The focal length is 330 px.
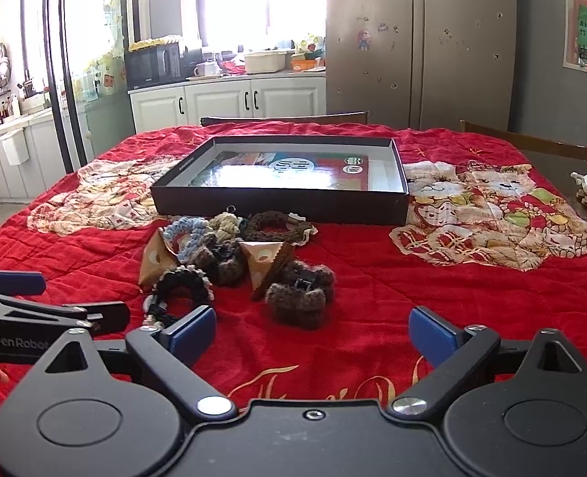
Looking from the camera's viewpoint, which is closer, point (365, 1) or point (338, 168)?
point (338, 168)

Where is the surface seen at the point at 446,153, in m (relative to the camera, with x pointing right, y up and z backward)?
(0.279, 0.156, -0.552)

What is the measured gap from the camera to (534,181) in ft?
1.421

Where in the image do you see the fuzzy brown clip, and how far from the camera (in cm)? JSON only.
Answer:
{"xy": [300, 291], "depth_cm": 24.8}

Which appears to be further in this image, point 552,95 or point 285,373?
point 552,95

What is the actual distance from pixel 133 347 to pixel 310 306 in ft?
0.576

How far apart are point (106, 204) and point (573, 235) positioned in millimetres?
675

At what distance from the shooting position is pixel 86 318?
14.8 centimetres

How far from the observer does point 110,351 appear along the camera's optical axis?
0.251 feet

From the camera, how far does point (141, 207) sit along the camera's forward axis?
44.2cm

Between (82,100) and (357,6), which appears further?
(82,100)

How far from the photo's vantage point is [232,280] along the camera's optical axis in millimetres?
292

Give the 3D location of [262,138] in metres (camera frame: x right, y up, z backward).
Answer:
(-0.055, 0.174, -0.562)

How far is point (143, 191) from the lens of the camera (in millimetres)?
486

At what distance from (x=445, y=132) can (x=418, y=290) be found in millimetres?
540

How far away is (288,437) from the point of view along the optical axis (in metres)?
0.050

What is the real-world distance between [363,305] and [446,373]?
0.202 m

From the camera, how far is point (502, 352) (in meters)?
0.074
